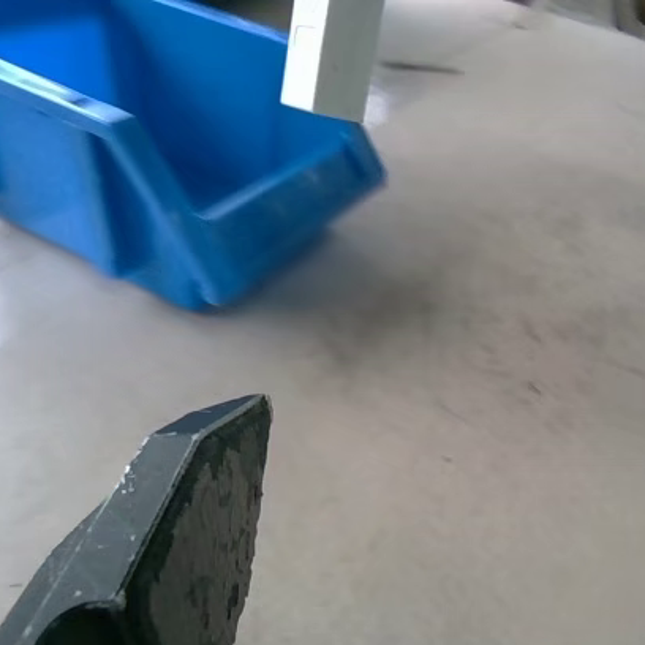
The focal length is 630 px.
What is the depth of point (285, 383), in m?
0.198
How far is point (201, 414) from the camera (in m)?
0.085
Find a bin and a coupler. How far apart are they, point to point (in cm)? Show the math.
Bin: pixel (113, 174), depth: about 18.4 cm
Coupler: pixel (334, 56), depth: about 18.9 cm
Offset across the image: about 7.5 cm
Depth offset = 18.9 - 18.4 = 0.5 cm
Distance = sqrt(offset across the image^2 + depth offset^2) = sqrt(7.5^2 + 0.5^2) = 7.5 cm
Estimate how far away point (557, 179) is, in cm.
33.7
